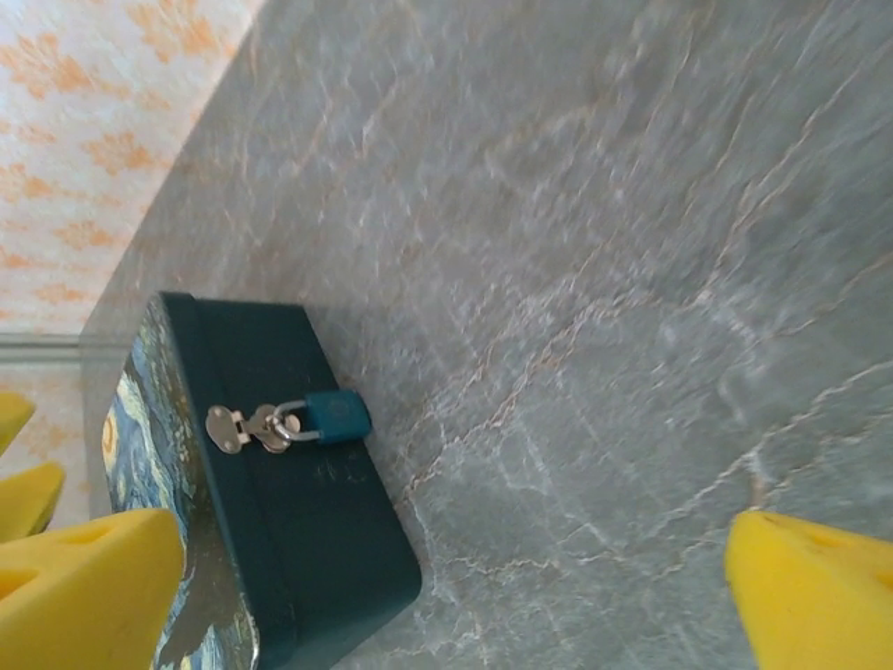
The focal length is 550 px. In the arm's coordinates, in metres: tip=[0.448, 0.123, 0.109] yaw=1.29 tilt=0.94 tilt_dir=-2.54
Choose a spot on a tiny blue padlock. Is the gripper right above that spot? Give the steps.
Tiny blue padlock: pixel (334, 416)
Spot straight below the gripper: (681, 472)
Offset right in the image ≈ -0.148 m
Offset up in the image ≈ 0.009 m
Image right, in the arm's axes = (cos(yaw), sin(yaw)) = (cos(1.29), sin(1.29)) = (0.277, 0.961)
Image up, in the arm's axes = (-sin(yaw), cos(yaw)) = (-0.961, 0.277)
Move = offset right · image right + offset up · image up = -0.148 · (0.277, 0.961) + 0.009 · (-0.961, 0.277) = (-0.050, -0.140) m
Goal = tip + move = (0.448, 0.123) + (-0.050, -0.140) = (0.398, -0.017) m
Distance to move = √((-0.050)² + (-0.140)²) = 0.149 m
Lined up (within 0.02 m)? 0.149 ≥ 0.02, so no
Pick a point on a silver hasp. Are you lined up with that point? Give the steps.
Silver hasp: pixel (236, 427)
Spot straight below the gripper: (681, 472)
Offset right in the image ≈ -0.156 m
Offset up in the image ≈ 0.007 m
Image right, in the arm's axes = (cos(yaw), sin(yaw)) = (cos(1.29), sin(1.29)) = (0.277, 0.961)
Image up, in the arm's axes = (-sin(yaw), cos(yaw)) = (-0.961, 0.277)
Move = offset right · image right + offset up · image up = -0.156 · (0.277, 0.961) + 0.007 · (-0.961, 0.277) = (-0.050, -0.148) m
Goal = tip + move = (0.448, 0.123) + (-0.050, -0.148) = (0.398, -0.025) m
Distance to move = √((-0.050)² + (-0.148)²) = 0.156 m
Lined up (within 0.02 m)? 0.156 ≥ 0.02, so no
